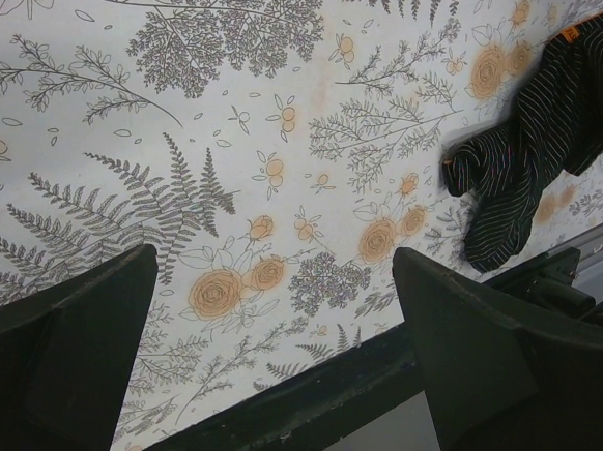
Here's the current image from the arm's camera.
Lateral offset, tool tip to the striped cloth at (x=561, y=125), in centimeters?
right by 25.0 cm
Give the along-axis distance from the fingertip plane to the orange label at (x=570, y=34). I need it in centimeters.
26.0 cm
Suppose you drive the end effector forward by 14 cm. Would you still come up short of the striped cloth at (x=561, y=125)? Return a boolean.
true
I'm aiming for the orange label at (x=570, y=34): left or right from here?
right
